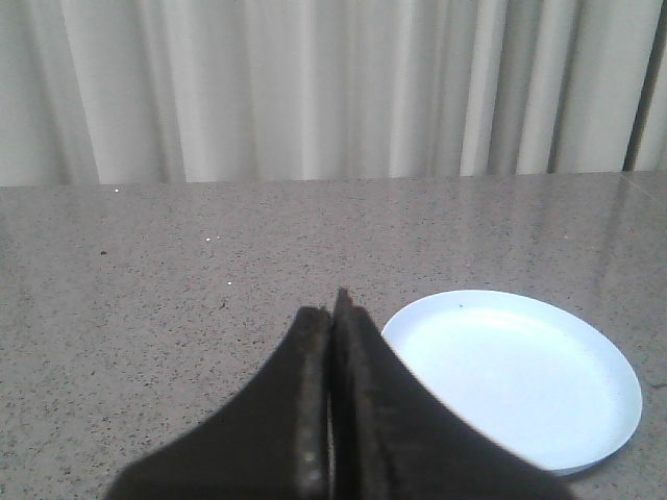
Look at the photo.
**Which is further off, the spot at (255, 370) or the spot at (82, 103)?**
the spot at (82, 103)

**Depth reading at the spot at (201, 165)? Round it.**
roughly 76cm

**Would you say the spot at (578, 148) or the spot at (364, 427) is farther from the camera?**
the spot at (578, 148)

**Depth check: which is nearer the camera, the spot at (306, 383) or the spot at (159, 452)?**
the spot at (159, 452)

**How far do you reckon the spot at (255, 370) is from the spot at (306, 383)? Round it.**
roughly 34cm

